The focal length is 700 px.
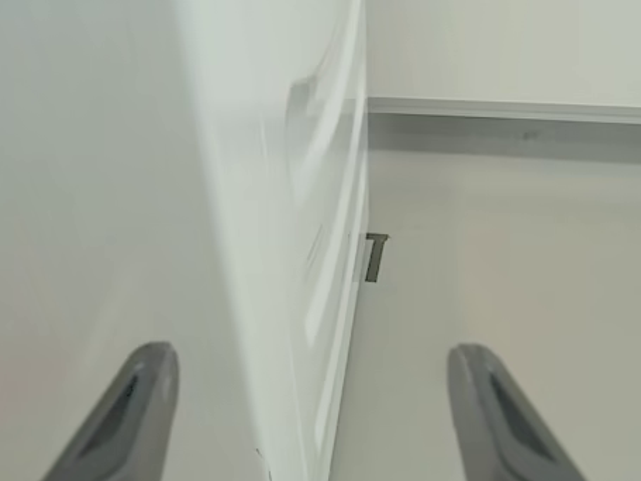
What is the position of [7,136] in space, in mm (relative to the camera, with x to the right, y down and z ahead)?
(-89, -30, 193)

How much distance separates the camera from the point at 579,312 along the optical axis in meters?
0.617

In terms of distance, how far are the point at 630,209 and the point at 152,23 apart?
0.672 metres

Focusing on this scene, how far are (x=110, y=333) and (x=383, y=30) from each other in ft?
1.861

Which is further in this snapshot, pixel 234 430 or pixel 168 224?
pixel 234 430

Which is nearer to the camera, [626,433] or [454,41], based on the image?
[626,433]

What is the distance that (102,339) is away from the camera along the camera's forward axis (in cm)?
24.1

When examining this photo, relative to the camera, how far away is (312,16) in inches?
12.74

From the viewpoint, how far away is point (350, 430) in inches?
20.16

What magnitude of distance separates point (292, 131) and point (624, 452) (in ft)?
1.215

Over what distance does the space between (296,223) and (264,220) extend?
0.206 ft

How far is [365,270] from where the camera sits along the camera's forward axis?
25.74 inches

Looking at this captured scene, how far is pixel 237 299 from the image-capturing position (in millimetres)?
224

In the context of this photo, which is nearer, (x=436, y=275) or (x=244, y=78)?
(x=244, y=78)

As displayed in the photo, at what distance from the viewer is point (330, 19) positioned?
1.235 feet

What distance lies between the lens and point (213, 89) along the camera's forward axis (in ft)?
0.608

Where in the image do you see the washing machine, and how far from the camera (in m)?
[59, 78], 0.180 m

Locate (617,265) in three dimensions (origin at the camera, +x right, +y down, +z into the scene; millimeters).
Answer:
(278, 25, 666)
